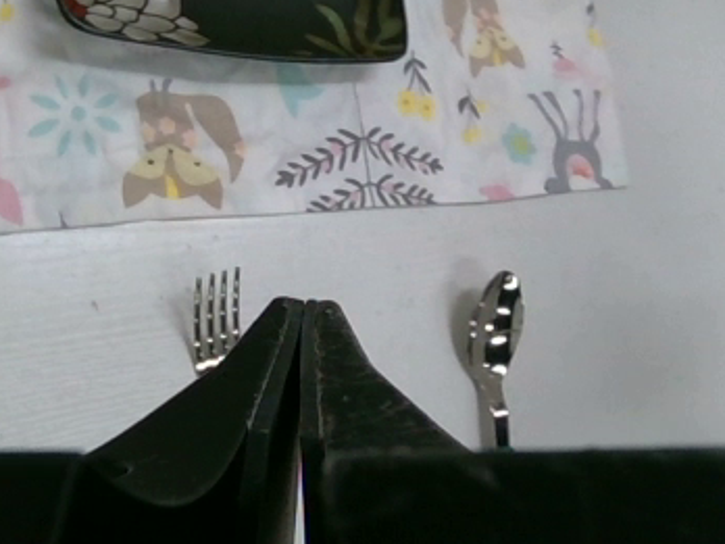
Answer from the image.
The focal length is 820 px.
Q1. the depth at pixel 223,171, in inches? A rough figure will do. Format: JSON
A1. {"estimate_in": 15}

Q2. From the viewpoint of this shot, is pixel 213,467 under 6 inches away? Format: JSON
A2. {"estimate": true}

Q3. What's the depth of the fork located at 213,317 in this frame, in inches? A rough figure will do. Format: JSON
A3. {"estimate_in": 15}

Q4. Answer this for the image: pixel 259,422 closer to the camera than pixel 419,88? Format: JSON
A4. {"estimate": true}

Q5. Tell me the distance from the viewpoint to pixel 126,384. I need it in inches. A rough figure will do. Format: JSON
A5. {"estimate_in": 14}

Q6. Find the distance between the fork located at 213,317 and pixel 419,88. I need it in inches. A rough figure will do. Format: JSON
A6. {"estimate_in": 7}

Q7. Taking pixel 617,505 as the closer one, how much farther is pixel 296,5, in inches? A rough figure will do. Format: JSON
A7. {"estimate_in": 15}

